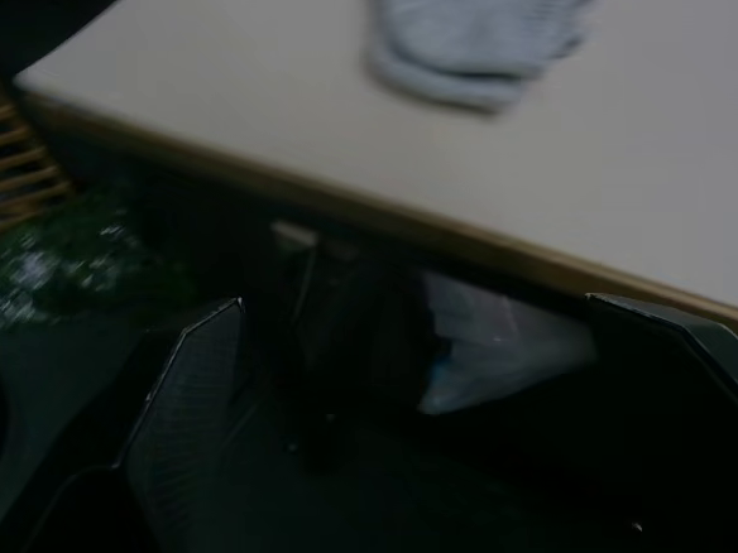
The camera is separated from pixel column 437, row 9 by 22.4cm.
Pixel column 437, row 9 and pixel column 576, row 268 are 13.5cm apart.
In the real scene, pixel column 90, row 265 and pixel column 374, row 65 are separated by 77.0cm, point to point.
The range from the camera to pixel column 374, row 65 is 23.3cm.
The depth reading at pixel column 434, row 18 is 22.1cm.
